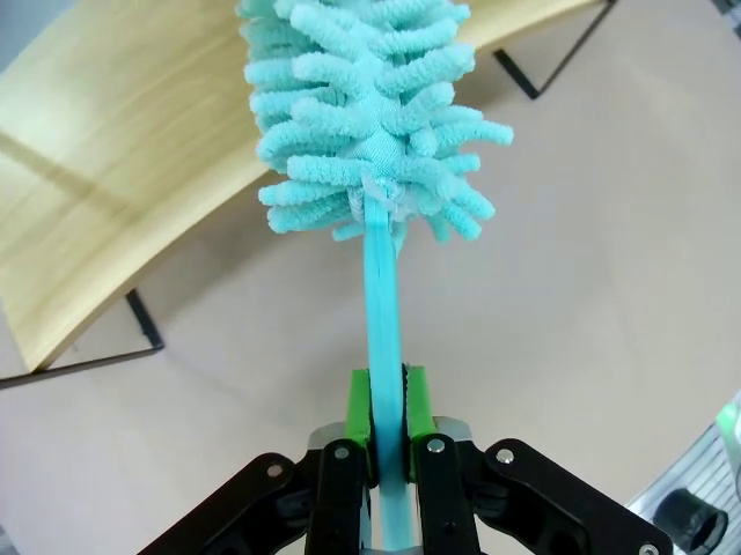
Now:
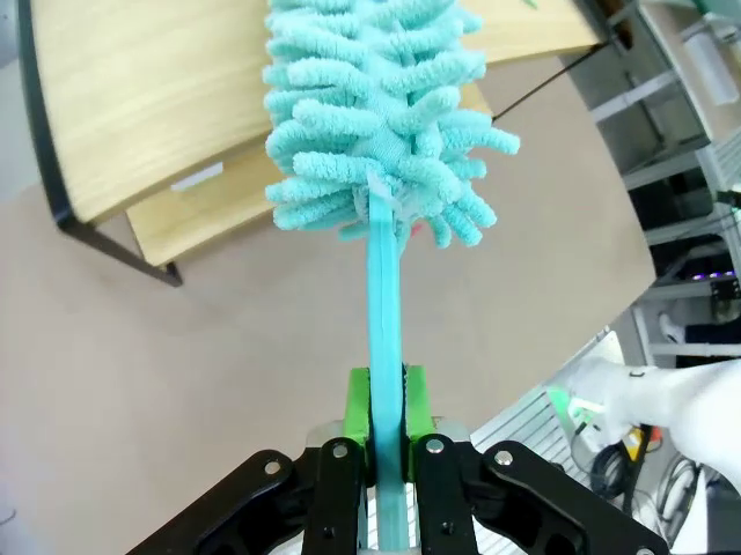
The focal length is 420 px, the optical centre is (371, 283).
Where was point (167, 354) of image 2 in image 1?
[160, 443]
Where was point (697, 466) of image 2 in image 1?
out of view
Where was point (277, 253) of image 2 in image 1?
[292, 284]
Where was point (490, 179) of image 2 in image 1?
[621, 115]
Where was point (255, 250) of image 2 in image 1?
[257, 283]
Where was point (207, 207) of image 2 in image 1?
[76, 257]
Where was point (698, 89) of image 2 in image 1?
out of view
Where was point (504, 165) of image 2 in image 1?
[636, 92]
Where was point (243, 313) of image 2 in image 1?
[253, 382]
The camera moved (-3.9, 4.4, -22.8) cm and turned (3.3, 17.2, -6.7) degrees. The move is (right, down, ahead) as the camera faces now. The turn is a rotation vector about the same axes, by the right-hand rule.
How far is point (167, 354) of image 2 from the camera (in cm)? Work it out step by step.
Match in image 1: (160, 443)
Lens distortion: too large to triangulate
Depth ~ 47.2 cm
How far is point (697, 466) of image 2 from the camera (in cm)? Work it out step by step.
Match in image 1: out of view, so can't triangulate
Depth ~ 84.0 cm
